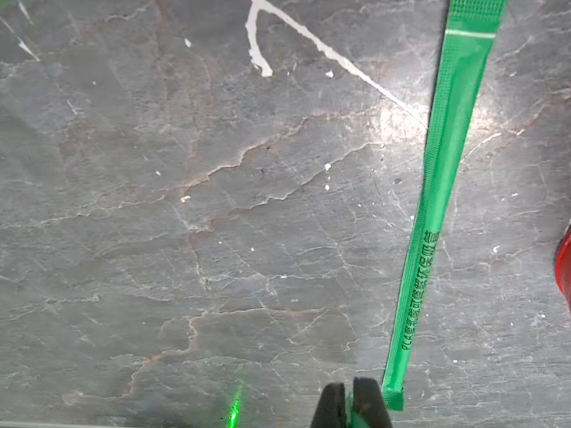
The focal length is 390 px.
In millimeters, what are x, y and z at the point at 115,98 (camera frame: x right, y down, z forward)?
(-56, -37, 142)

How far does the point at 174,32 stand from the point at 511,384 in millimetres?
257

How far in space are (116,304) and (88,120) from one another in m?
0.118

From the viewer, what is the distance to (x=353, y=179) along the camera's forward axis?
146mm

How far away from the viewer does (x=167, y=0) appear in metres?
0.114

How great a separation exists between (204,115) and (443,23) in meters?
0.082

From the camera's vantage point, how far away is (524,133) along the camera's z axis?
0.118m

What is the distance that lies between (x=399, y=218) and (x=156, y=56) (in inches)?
4.00

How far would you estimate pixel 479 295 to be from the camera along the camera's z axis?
0.178m

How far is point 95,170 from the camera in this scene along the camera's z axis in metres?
0.167

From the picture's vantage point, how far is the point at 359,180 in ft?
0.477

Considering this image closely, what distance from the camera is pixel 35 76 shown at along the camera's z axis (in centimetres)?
14.2

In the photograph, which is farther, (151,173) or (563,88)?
(151,173)

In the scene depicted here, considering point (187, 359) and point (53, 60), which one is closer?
point (53, 60)

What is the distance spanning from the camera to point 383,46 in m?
0.109

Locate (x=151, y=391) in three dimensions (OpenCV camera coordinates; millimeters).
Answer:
(-94, 121, 317)

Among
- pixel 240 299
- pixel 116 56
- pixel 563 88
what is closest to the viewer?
pixel 563 88

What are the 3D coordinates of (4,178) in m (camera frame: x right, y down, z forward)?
(-0.112, -0.014, 0.180)

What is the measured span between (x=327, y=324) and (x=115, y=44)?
6.21 inches

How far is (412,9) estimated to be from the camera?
10.1cm

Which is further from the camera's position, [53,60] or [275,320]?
[275,320]

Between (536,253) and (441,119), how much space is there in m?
0.081

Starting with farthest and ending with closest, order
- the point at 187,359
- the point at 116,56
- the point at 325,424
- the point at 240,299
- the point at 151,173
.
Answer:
the point at 187,359 → the point at 240,299 → the point at 151,173 → the point at 116,56 → the point at 325,424
